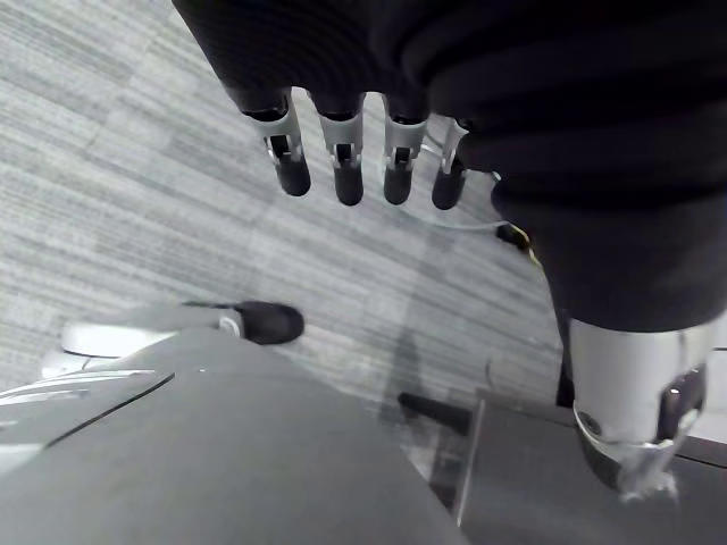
depth to pixel column 173, row 49 (metres): 0.576
depth to pixel column 389, row 211 (metres): 0.728
depth to pixel column 80, row 32 (metres): 0.518
depth to pixel column 23, row 193 (metres): 0.467
depth to pixel column 644, row 340 (metres): 0.063
depth to pixel column 281, row 70 (metres): 0.069
pixel column 406, row 214 distance to camera (metres): 0.746
